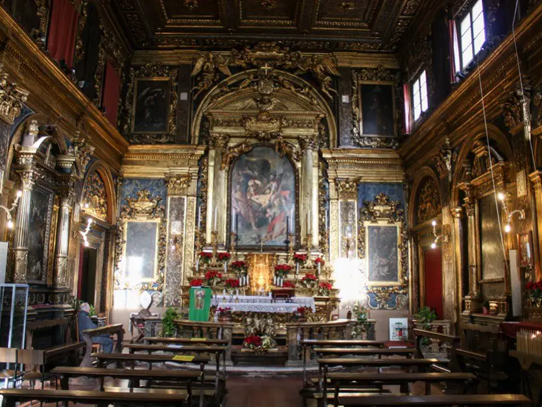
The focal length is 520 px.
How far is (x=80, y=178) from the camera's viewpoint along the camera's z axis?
13.2 metres

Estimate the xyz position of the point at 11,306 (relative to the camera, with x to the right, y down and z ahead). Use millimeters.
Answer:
(-4445, 1769, 8885)

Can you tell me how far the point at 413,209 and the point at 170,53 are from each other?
9.69 meters

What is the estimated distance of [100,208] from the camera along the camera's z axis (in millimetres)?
15821

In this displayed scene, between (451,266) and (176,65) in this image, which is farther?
(176,65)

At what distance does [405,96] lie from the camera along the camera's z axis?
17.3 m

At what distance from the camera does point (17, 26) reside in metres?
9.59

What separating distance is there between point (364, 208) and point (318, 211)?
1.52 m

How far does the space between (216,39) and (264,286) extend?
27.7 ft

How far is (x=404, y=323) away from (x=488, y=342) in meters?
5.24

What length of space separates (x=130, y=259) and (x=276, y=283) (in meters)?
4.87

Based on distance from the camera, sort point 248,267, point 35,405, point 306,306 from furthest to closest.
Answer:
point 248,267
point 306,306
point 35,405

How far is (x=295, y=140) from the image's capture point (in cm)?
1754

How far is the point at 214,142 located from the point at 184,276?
4.49 metres

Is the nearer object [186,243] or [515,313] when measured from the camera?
[515,313]

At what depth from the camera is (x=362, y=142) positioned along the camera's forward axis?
17497 mm

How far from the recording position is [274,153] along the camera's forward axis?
17519 millimetres

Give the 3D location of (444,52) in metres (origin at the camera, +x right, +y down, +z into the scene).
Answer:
(4.71, -4.09, 14.24)

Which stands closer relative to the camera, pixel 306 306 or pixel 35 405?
pixel 35 405

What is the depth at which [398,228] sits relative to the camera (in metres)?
17.0

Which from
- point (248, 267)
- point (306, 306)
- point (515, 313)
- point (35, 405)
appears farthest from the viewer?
point (248, 267)

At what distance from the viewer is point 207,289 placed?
12.6 meters

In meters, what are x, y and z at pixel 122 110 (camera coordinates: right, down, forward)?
(-4.97, -3.13, 17.42)
